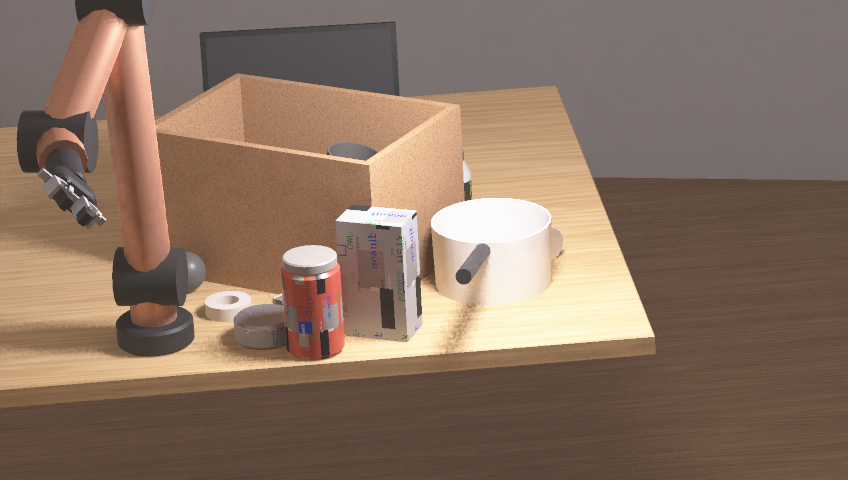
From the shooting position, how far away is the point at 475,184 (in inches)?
183.36

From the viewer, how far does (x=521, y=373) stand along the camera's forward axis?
5.805m

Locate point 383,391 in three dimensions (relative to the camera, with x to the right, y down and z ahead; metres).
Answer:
(-0.077, 0.288, 5.761)

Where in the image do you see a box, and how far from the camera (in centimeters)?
(379, 272), 409.6 centimeters

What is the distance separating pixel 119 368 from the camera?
4.089 m

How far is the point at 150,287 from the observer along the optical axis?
409.0 centimetres

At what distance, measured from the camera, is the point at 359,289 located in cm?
411.7

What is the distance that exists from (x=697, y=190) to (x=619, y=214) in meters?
0.215

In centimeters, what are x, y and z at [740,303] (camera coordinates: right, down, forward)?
(63.4, 12.7, 606.1)

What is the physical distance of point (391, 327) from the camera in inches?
162.27

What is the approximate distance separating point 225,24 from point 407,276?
2733 millimetres

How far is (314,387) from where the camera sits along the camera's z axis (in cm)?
579.2

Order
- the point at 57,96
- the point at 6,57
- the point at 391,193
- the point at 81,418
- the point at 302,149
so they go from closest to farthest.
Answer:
1. the point at 57,96
2. the point at 391,193
3. the point at 302,149
4. the point at 81,418
5. the point at 6,57

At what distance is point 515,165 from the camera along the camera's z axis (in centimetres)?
472.5

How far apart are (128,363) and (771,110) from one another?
2807 mm

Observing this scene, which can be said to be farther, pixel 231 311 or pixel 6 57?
pixel 6 57

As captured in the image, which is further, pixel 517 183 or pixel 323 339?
pixel 517 183

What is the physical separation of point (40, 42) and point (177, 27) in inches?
12.73
